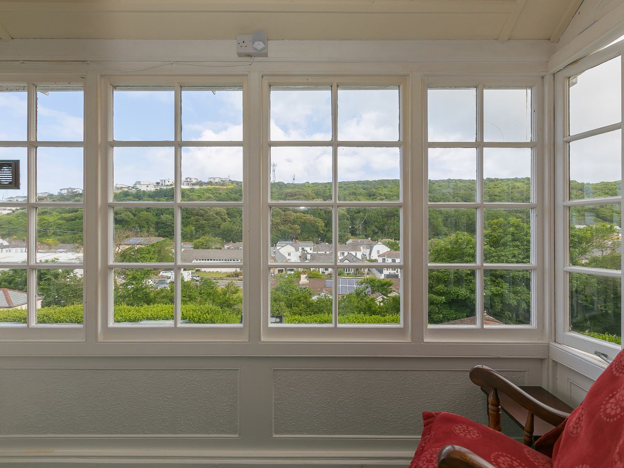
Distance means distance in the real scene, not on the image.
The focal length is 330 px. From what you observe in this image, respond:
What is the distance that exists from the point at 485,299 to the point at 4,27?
2957mm

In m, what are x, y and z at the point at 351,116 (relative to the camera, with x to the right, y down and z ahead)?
(0.22, -0.67, 1.90)

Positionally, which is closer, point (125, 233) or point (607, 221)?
point (607, 221)

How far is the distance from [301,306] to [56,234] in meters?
1.45

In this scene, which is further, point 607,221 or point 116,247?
point 116,247

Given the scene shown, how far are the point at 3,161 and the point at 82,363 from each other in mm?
1211

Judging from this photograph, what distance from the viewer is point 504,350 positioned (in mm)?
1792

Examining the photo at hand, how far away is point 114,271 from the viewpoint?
190cm

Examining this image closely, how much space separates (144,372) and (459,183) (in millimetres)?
2019

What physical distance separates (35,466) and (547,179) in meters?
3.16

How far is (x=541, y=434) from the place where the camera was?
1403mm

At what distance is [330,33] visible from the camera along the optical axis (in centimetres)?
176

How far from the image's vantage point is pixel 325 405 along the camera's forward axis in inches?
71.1

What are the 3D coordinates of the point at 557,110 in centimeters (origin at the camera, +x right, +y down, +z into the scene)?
(131, -66, 178)

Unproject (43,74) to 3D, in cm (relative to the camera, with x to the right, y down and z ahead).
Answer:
(-148, -88, 184)

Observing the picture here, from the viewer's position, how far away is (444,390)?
1802mm

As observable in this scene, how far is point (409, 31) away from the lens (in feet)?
5.75

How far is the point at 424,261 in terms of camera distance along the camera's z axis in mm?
1821

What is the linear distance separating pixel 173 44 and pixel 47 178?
3.41 ft

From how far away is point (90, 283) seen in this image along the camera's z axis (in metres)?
1.80
